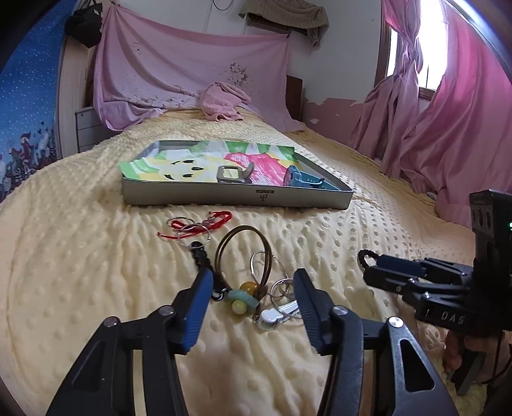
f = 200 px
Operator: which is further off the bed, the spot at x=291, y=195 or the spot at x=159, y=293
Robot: The one that's higher is the spot at x=291, y=195.
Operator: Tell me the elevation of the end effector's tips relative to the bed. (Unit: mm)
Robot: The tool tip's height over the bed is 30 millimeters.
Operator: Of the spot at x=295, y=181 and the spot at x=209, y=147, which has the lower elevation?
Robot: Of the spot at x=295, y=181 and the spot at x=209, y=147, the spot at x=209, y=147 is lower.
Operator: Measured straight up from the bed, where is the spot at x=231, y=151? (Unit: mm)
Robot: The spot at x=231, y=151 is 16 millimeters above the bed.
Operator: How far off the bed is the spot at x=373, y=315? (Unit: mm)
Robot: Measured up from the bed, the spot at x=373, y=315 is at 16 millimeters.
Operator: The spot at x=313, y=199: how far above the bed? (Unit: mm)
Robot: Relative to the bed, the height of the spot at x=313, y=199 is 29 millimeters.
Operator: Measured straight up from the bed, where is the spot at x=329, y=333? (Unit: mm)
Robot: The spot at x=329, y=333 is 64 millimeters above the bed.
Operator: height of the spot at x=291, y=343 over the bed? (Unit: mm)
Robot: Measured up from the bed, the spot at x=291, y=343 is at 0 millimeters.
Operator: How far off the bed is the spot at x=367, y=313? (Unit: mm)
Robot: Measured up from the bed, the spot at x=367, y=313 is at 15 millimeters.
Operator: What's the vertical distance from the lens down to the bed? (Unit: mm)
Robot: The lens's height over the bed is 128 millimeters.
